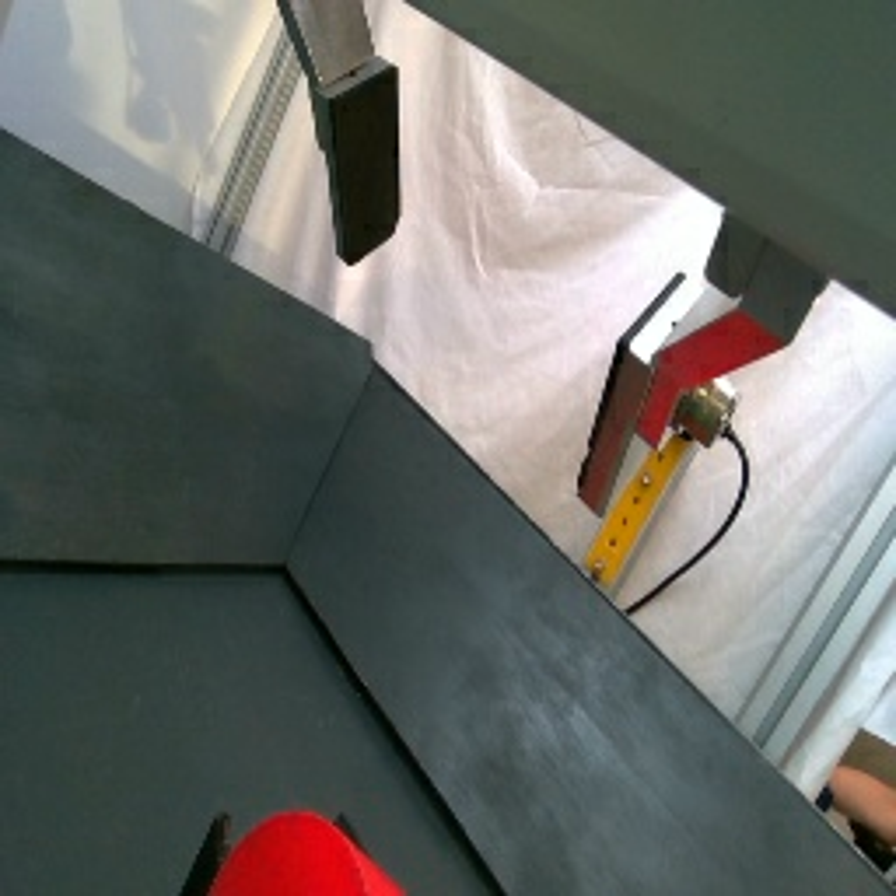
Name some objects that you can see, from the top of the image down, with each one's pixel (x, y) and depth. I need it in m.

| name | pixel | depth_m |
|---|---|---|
| white cloth sheet | [530, 236] | 0.721 |
| yellow perforated metal bracket | [624, 523] | 0.553 |

